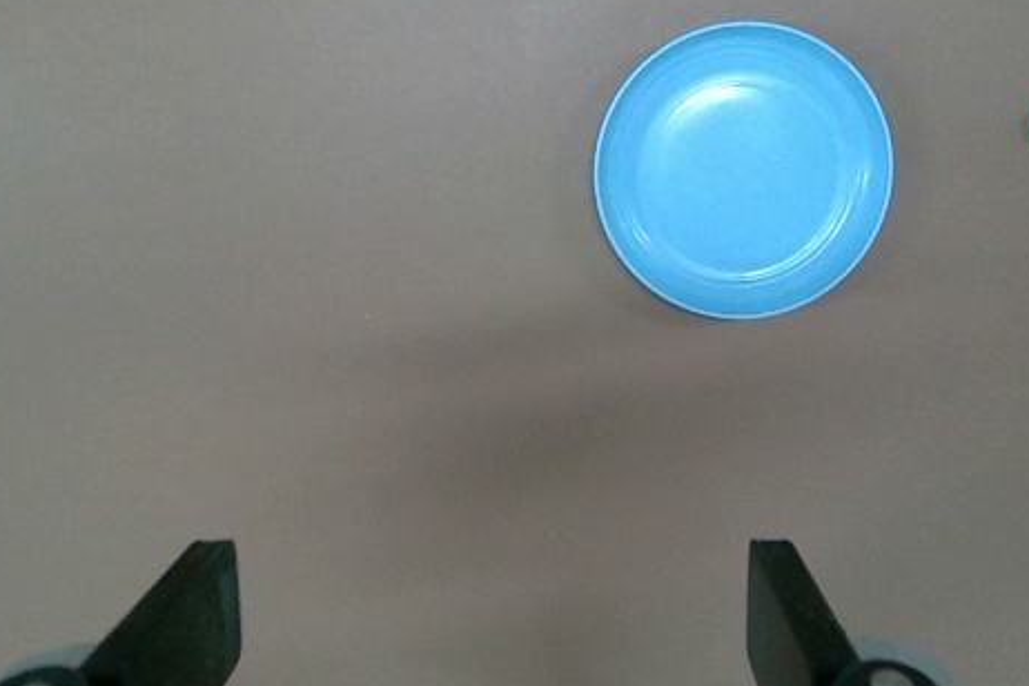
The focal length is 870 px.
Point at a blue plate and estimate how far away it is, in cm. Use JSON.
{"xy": [745, 168], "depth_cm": 58.8}
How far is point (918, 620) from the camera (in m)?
0.634
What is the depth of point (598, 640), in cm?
64.5
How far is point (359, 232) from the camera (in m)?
0.609
